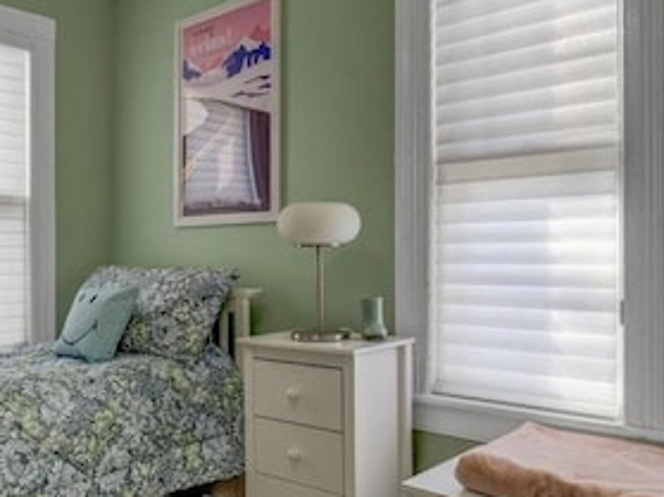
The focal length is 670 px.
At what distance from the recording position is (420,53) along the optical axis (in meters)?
2.35

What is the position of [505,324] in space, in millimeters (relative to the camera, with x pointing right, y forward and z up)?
(542, 2201, -239)

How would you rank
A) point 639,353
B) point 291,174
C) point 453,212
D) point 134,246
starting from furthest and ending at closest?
1. point 134,246
2. point 291,174
3. point 453,212
4. point 639,353

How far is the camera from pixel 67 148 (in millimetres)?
3360

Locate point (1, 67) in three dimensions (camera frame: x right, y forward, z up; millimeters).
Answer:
(-1592, 3097, 869)

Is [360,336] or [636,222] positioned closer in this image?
[636,222]

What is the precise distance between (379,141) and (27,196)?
71.5 inches

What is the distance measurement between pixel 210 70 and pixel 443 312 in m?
1.58

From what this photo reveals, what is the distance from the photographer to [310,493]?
2.15 meters

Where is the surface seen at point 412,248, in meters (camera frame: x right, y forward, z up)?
(0.27, 2.37, 0.00)

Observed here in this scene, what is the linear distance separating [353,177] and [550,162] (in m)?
0.75

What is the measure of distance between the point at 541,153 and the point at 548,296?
0.44 metres

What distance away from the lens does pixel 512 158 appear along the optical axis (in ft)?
7.13

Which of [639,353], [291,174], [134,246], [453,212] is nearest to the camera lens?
[639,353]

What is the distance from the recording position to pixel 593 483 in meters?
1.55

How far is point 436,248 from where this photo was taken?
234 centimetres

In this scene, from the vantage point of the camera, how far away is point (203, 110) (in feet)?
10.1

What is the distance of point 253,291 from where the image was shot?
2.82m

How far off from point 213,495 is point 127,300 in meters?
0.89

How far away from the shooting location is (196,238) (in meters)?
3.14

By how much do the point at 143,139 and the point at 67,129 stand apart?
39 centimetres

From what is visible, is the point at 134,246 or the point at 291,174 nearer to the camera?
the point at 291,174
